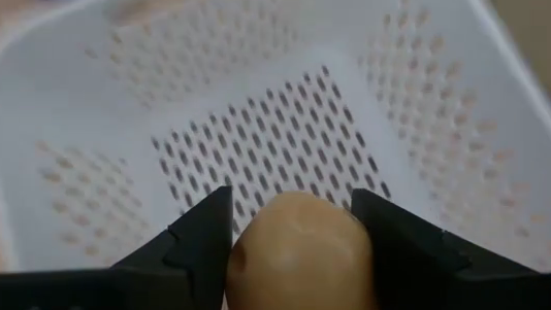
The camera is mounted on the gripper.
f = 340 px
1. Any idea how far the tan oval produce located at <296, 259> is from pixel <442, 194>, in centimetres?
10.6 centimetres.
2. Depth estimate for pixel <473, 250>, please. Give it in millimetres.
67 millimetres.
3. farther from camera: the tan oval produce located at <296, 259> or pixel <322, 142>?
Pixel <322, 142>.
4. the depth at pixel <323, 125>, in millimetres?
174 millimetres.
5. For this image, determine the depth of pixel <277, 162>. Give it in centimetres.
17.2 centimetres.
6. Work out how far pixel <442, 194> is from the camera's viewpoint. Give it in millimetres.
160 millimetres.
